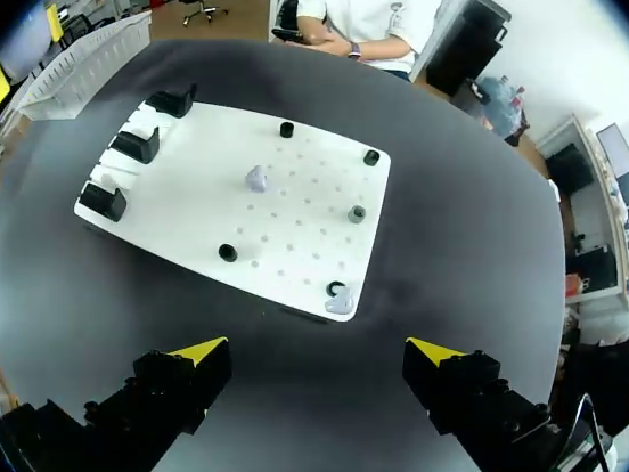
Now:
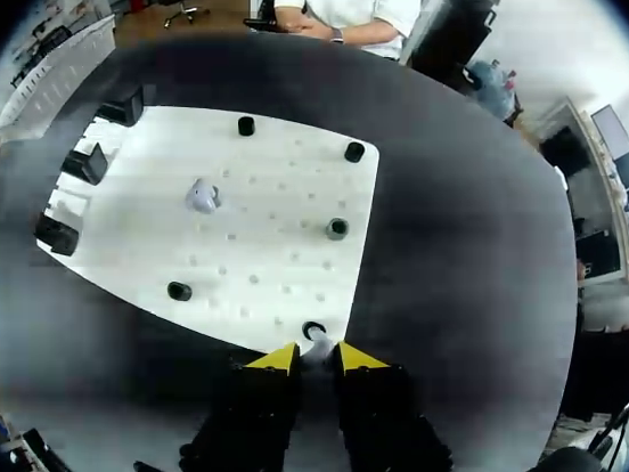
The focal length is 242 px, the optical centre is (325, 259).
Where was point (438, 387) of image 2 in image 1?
hidden
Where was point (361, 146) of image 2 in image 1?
[377, 154]
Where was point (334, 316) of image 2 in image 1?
[352, 278]
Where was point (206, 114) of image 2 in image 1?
[251, 115]
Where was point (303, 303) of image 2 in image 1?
[329, 268]
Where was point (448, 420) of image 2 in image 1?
hidden
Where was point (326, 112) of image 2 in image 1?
[349, 124]
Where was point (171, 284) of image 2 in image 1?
[222, 246]
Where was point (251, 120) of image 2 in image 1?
[291, 125]
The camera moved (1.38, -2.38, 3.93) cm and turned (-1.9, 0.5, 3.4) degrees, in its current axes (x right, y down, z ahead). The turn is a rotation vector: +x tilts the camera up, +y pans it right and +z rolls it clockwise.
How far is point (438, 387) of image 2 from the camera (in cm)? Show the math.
Same point in image 1: hidden, so can't triangulate
Depth ~ 14.6 cm
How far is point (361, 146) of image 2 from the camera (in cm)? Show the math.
Same point in image 1: (377, 154)
Lens distortion: too large to triangulate
Depth ~ 15.3 cm
